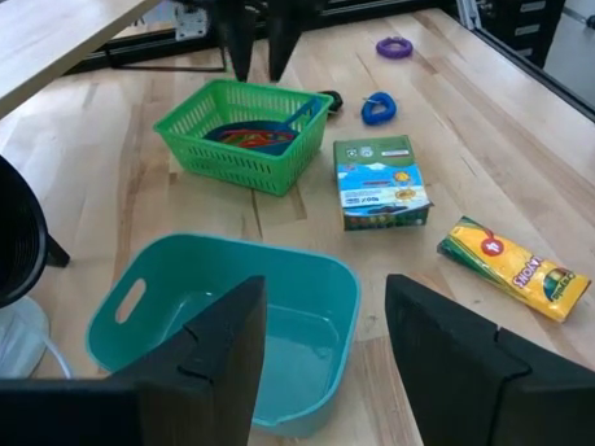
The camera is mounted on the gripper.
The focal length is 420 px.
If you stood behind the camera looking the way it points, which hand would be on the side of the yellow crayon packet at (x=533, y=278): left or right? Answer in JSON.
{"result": "right"}

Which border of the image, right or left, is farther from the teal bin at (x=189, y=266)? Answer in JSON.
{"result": "right"}

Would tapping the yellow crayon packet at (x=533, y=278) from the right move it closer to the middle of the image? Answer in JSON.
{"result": "yes"}

